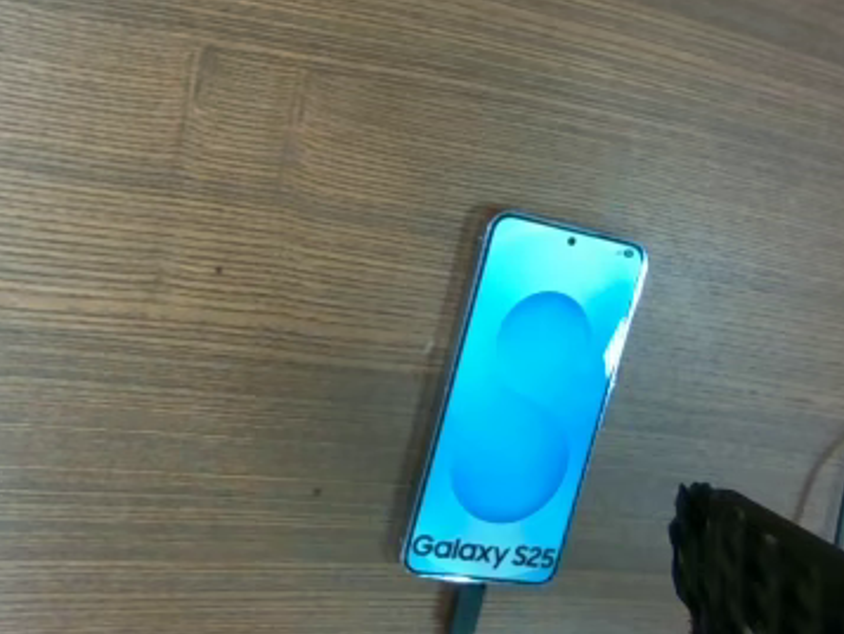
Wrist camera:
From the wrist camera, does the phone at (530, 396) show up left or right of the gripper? Right
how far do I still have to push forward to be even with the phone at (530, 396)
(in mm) About 174 mm
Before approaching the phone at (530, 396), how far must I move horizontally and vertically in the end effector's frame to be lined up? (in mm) Right: 78 mm; down: 110 mm
